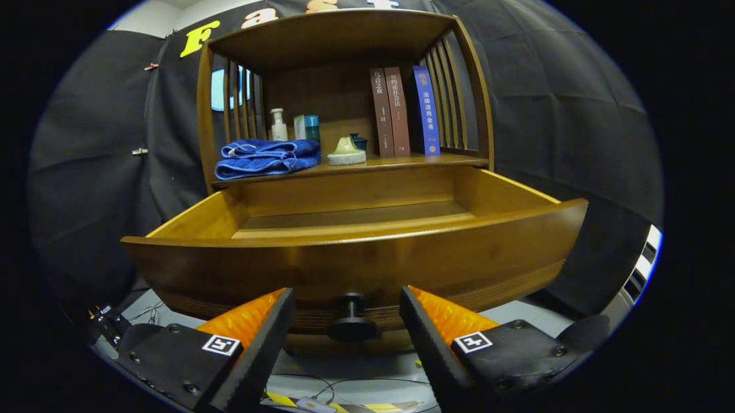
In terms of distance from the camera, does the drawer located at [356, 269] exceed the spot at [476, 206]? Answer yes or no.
No
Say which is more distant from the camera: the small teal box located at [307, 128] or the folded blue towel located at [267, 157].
The small teal box
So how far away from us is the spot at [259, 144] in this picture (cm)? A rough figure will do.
43 cm
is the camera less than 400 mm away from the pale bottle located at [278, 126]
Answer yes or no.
No
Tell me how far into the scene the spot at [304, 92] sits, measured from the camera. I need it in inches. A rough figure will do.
24 in
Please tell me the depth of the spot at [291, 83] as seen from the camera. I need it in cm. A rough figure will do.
59 cm
